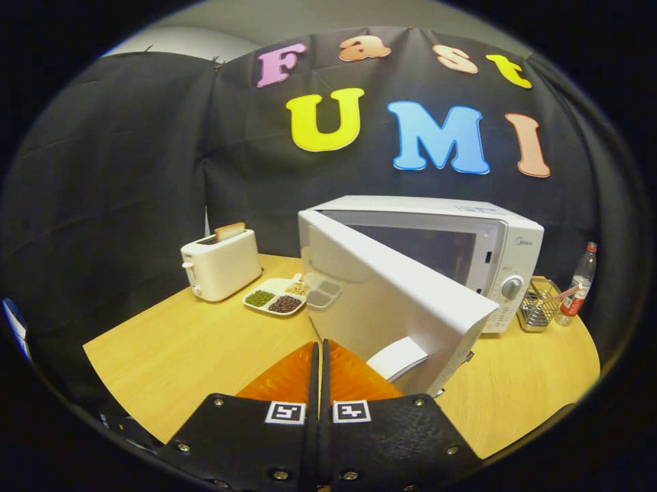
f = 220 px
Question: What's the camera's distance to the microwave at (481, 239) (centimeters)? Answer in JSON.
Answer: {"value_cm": 28.0}

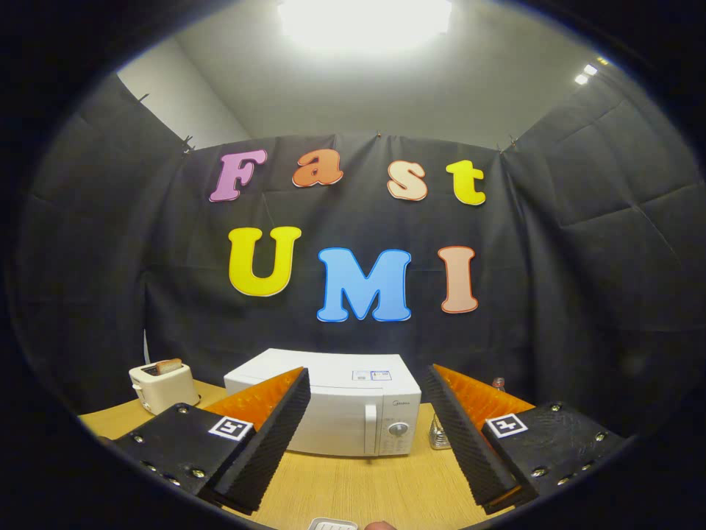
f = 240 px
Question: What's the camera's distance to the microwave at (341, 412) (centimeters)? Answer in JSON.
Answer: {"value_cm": 36.6}

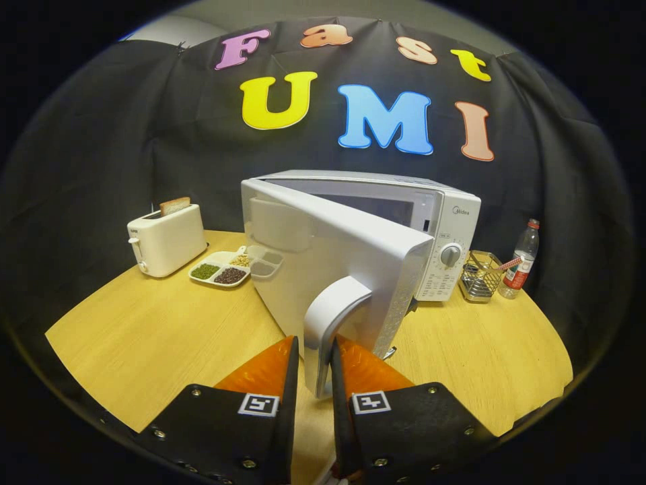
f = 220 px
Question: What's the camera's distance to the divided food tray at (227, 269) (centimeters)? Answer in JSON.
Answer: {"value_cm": 49.6}

